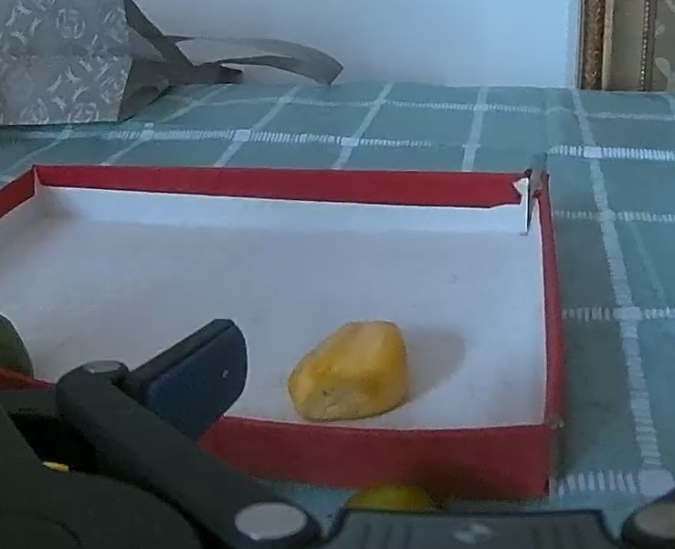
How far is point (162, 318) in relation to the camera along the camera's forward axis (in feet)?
1.06

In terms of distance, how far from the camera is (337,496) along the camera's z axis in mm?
223

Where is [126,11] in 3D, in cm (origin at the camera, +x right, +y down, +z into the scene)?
(-19.3, -22.0, 54.8)

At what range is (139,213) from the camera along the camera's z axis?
1.351 ft

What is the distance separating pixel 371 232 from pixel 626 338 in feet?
0.50

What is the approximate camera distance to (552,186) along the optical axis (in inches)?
16.81

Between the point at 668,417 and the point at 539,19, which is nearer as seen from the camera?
the point at 668,417

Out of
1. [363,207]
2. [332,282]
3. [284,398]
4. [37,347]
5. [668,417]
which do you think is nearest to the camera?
[668,417]

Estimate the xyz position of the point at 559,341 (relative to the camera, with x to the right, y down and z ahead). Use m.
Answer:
(0.079, 0.026, 0.238)

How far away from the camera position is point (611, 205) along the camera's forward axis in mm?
398

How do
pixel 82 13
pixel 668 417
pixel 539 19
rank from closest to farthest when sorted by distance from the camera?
pixel 668 417 < pixel 82 13 < pixel 539 19

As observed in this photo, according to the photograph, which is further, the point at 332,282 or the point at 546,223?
the point at 332,282

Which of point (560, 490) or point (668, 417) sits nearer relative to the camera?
point (560, 490)

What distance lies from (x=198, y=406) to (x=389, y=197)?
270 mm

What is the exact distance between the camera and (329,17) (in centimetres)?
80.6

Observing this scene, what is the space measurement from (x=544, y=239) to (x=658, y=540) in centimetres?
26.5

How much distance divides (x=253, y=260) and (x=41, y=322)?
118 mm

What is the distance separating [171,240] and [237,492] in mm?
335

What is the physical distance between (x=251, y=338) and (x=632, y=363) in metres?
0.17

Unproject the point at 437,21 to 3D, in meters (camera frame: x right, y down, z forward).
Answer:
(0.117, -0.305, 0.777)

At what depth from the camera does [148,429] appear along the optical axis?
0.267 feet

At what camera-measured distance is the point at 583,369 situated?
0.27m

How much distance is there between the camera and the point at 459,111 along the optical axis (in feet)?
1.88
